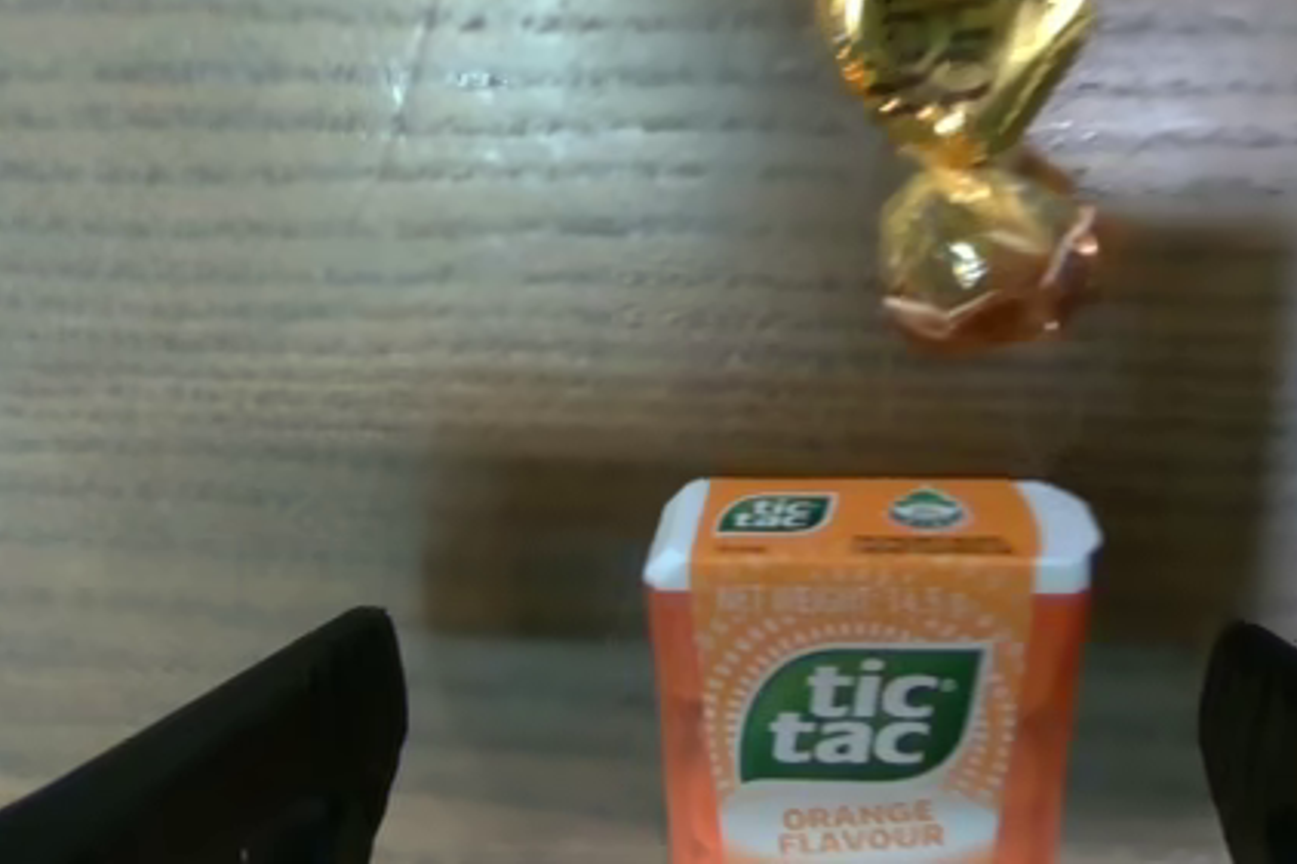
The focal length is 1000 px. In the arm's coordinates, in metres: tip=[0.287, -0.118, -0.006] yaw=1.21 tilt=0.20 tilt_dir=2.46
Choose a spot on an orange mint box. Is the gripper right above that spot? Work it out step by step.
Orange mint box: pixel (868, 674)
Spot straight below the gripper: (783, 681)
Gap right in the image ≈ 0.006 m
Gap up in the image ≈ 0.009 m
Image right, in the arm's axes = (cos(yaw), sin(yaw)) = (cos(1.21), sin(1.21)) = (0.353, 0.936)
Image up, in the arm's axes = (-sin(yaw), cos(yaw)) = (-0.936, 0.353)
Move = gap right × image right + gap up × image up = 0.006 × (0.353, 0.936) + 0.009 × (-0.936, 0.353) = (-0.006, 0.009) m
Goal = tip + move = (0.287, -0.118) + (-0.006, 0.009) = (0.281, -0.109) m
Length of the move = √((-0.006)² + 0.009²) = 0.011 m
Lined up (within 0.02 m)? 0.011 < 0.02, so yes
